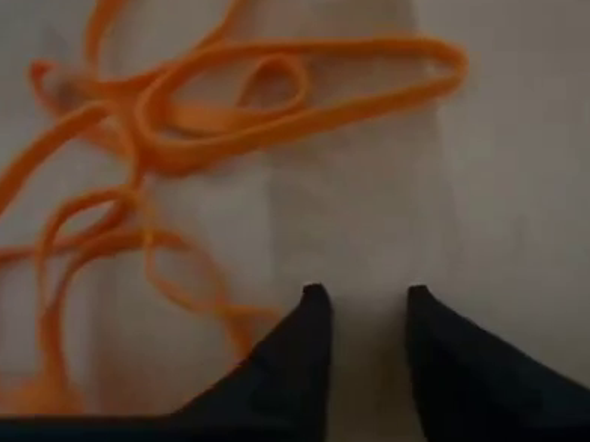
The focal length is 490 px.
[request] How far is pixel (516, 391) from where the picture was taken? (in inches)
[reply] The camera is 2.4 in from pixel (516, 391).
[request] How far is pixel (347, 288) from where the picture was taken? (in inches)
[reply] The camera is 4.1 in from pixel (347, 288).
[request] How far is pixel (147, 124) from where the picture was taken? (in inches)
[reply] The camera is 4.5 in from pixel (147, 124).
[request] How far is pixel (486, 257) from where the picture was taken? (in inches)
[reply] The camera is 4.0 in from pixel (486, 257).
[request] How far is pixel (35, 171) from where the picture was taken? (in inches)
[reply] The camera is 4.7 in from pixel (35, 171).
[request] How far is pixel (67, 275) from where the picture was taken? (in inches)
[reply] The camera is 4.4 in from pixel (67, 275).
